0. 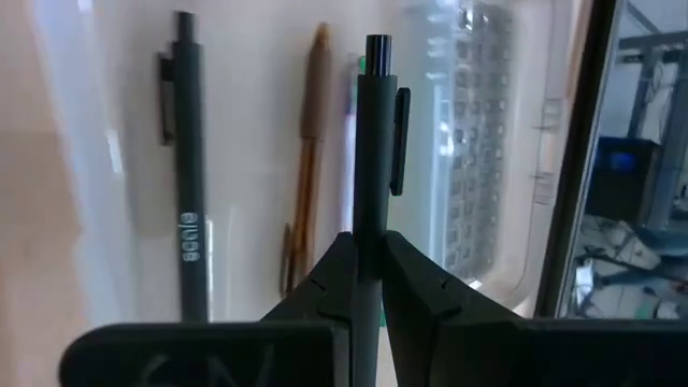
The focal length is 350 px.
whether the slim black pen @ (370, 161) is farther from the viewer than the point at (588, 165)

No

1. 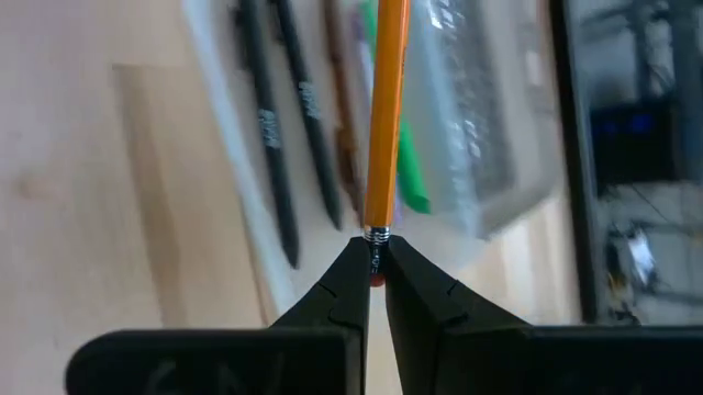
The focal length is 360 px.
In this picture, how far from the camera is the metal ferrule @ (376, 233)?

4.0 inches

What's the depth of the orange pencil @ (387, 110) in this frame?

3.7 inches

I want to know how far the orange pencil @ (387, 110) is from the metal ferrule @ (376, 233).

1.3 inches

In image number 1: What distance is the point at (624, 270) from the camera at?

99.9 inches

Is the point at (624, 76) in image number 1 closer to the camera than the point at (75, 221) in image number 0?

No

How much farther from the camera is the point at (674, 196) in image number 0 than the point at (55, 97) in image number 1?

78.8 inches

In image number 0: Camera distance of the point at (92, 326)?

4.8 inches

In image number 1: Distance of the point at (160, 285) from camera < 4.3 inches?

No

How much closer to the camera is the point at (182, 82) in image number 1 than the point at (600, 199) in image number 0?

81.0 inches

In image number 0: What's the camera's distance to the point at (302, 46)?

5.8 inches

